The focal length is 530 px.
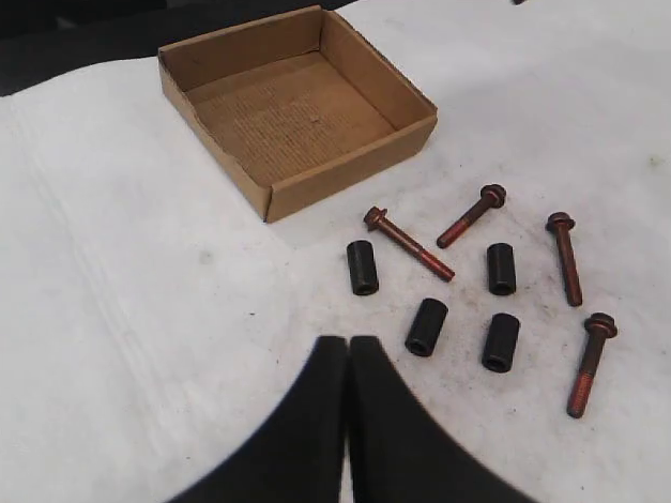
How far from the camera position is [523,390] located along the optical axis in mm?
329

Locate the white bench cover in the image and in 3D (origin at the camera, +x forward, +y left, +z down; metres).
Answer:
[123,316], at (0.311, 0.123, 0.037)

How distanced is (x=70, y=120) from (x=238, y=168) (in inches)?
5.47

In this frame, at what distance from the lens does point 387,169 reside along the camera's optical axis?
0.414 meters

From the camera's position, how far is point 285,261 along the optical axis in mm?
350

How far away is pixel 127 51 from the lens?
435 mm

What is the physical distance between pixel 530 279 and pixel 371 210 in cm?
12.3

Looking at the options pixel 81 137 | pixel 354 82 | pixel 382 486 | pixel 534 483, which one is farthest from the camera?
pixel 354 82

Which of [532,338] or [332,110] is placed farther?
[332,110]

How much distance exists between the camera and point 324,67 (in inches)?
18.42

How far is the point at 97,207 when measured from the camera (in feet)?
1.142

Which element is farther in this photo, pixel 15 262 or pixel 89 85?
pixel 89 85

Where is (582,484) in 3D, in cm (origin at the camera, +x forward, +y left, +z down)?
(30.4, -13.8, 13.0)

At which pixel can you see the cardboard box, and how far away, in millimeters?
(352, 166), 371 millimeters

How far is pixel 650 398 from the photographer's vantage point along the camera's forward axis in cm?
34.2

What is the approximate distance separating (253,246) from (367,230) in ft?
0.269

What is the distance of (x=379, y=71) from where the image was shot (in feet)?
1.427

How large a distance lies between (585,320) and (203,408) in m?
0.252

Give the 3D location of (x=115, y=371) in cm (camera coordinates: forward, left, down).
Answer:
(29.3, 12.0, 6.5)
